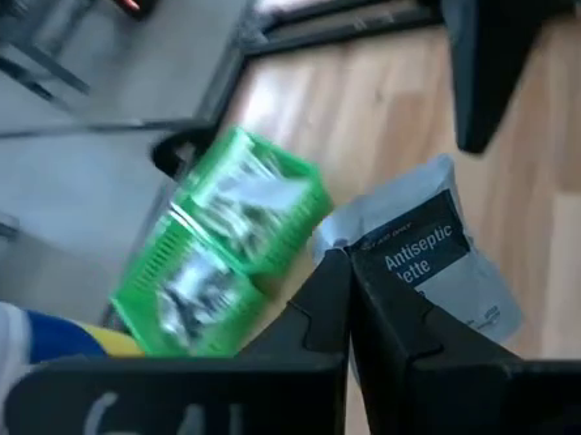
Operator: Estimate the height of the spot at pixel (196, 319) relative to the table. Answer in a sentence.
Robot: It's 0.034 m up.
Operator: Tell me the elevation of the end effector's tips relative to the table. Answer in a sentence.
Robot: I'd estimate 0.235 m.
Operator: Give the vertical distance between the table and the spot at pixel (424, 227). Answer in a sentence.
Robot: Its height is 0.233 m.
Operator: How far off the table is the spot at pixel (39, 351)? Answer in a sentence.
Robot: It's 0.149 m up.
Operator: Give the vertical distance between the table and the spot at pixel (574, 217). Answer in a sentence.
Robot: Its height is 0.000 m.
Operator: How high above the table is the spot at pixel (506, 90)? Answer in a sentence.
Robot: Its height is 0.208 m.
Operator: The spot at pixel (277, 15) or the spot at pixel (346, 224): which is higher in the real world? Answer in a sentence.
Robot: It's the spot at pixel (346, 224).
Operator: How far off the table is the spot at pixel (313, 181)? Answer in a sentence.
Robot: Its height is 0.052 m.
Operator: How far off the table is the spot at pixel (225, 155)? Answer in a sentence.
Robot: It's 0.053 m up.
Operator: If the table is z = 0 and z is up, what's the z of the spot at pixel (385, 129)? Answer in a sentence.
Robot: It's 0.000 m up.
